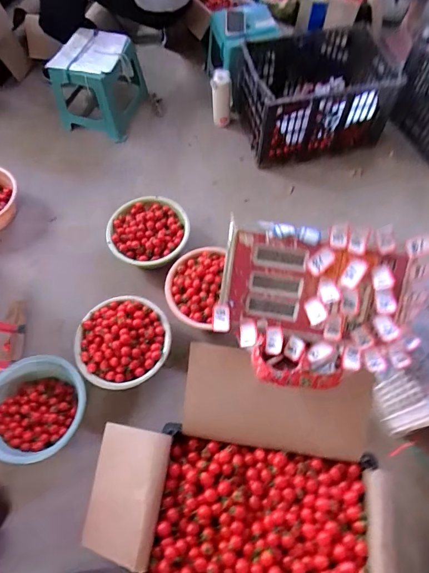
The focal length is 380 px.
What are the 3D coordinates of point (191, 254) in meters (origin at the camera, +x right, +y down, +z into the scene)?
(-0.070, -0.097, 1.167)

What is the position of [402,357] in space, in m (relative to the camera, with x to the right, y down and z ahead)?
(0.248, 0.093, 0.506)

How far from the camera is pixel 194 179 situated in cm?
147.7

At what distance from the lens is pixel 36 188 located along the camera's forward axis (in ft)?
4.89

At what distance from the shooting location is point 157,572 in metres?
0.67

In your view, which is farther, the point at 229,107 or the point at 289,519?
the point at 229,107

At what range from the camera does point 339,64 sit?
1500 mm

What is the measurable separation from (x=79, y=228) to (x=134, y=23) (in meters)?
0.91

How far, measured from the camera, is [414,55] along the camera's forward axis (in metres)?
1.34

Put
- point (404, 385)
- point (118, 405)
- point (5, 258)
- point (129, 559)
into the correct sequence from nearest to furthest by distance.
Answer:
point (129, 559)
point (404, 385)
point (118, 405)
point (5, 258)

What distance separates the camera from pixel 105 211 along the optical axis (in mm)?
1424

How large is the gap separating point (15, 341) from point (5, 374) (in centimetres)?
12.6

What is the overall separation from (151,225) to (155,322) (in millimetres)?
333

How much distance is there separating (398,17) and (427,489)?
193.6 cm

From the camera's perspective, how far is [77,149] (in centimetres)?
154.0

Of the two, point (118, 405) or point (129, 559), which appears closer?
point (129, 559)

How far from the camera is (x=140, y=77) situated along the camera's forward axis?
1.51m

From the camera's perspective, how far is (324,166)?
1442mm

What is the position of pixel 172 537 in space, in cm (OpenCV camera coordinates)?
(-7.7, 45.8, 70.0)

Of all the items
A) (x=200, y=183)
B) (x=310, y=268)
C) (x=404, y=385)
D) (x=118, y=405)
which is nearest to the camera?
(x=310, y=268)

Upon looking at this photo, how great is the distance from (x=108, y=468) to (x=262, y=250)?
52.5cm

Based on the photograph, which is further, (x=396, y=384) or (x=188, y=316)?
(x=188, y=316)

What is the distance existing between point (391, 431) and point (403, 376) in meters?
0.18
